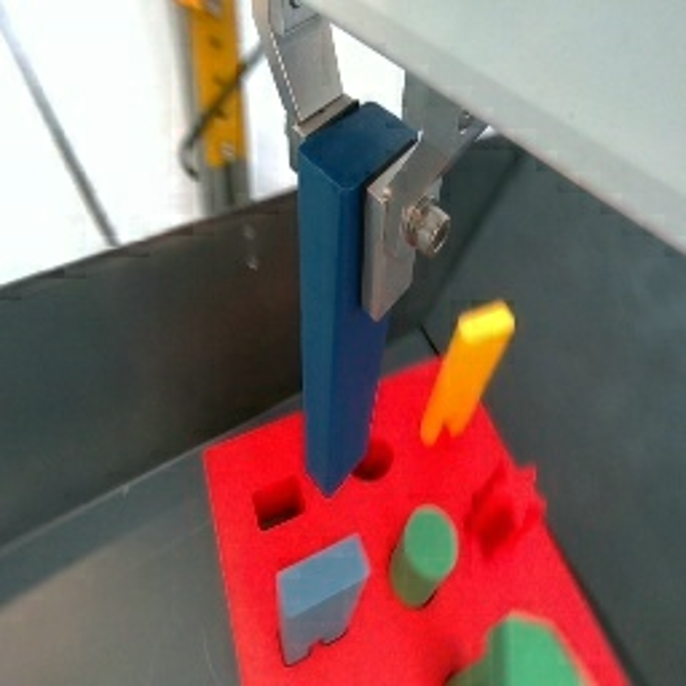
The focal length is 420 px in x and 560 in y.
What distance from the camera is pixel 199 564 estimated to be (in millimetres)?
325

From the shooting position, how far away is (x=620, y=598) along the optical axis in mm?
326

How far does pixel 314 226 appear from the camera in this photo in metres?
0.139

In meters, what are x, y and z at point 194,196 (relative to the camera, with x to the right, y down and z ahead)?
(-0.131, -0.102, 0.387)

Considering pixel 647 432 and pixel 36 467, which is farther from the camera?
pixel 647 432

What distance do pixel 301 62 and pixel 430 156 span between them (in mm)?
47

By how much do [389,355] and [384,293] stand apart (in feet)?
0.977

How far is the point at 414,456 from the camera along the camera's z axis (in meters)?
0.334

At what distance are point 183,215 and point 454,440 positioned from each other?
286 mm

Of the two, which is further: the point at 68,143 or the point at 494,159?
the point at 494,159

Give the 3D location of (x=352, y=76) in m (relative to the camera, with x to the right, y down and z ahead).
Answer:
(0.017, -0.202, 0.419)

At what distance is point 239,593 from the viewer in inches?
10.77

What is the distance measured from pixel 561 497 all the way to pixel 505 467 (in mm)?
120

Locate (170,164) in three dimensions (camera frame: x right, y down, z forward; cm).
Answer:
(-14.4, -11.7, 36.3)

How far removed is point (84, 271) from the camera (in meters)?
0.268

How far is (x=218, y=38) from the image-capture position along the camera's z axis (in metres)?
0.281

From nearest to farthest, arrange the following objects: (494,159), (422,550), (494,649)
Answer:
(494,649) → (422,550) → (494,159)

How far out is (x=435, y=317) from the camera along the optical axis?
0.452 metres

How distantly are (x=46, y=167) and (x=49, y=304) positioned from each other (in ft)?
0.296

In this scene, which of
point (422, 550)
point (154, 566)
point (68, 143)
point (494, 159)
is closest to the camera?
point (422, 550)

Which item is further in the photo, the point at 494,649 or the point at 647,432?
the point at 647,432

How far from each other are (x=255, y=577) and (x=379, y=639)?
0.086 m

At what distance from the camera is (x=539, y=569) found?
30.0 cm
